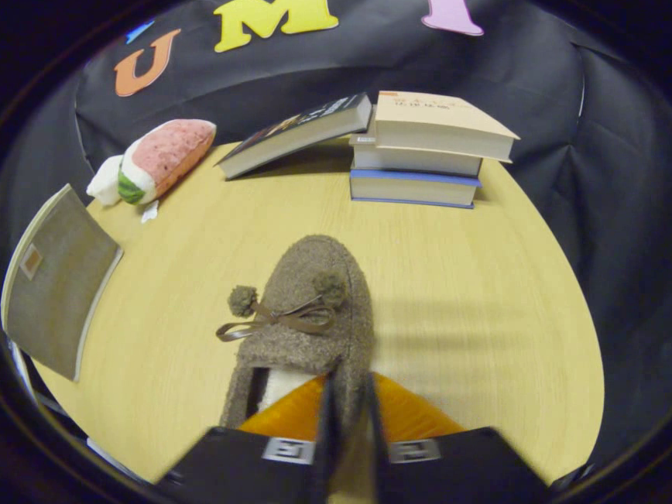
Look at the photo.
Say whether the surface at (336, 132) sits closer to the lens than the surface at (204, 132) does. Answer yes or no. Yes.
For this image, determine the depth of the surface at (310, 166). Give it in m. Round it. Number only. 0.40
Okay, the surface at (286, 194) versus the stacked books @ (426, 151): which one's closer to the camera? stacked books @ (426, 151)
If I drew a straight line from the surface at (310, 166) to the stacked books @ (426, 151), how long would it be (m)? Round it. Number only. 0.22
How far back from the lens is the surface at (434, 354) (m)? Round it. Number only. 0.16
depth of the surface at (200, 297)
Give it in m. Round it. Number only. 0.22
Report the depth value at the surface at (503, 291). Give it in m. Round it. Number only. 0.19
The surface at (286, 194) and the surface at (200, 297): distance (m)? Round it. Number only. 0.20
